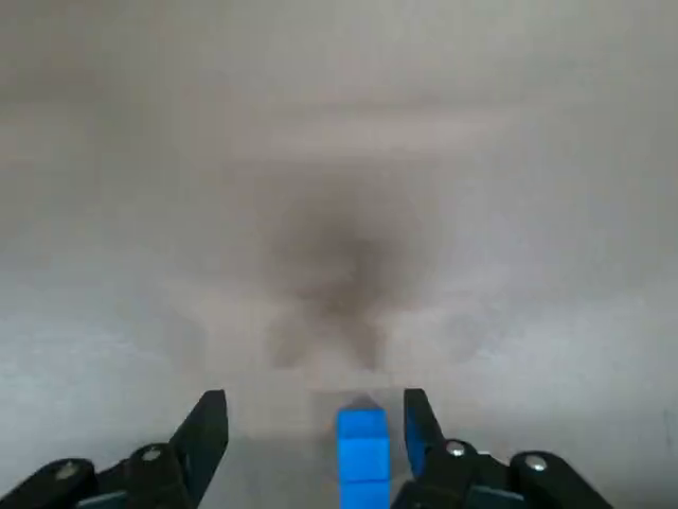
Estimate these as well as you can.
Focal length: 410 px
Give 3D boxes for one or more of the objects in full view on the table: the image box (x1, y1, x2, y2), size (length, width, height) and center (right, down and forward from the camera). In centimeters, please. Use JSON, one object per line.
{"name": "blue block", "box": [337, 408, 390, 482], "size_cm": [2.0, 1.9, 2.3], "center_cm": [0.9, 7.6, 16.7]}

